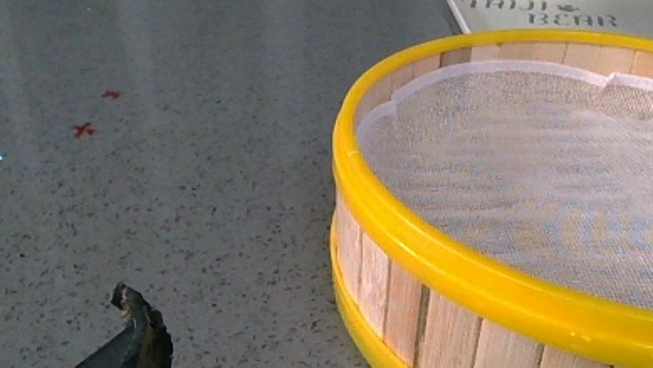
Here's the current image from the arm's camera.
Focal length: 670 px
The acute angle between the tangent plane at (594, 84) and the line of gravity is 33 deg.
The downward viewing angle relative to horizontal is 31 deg.
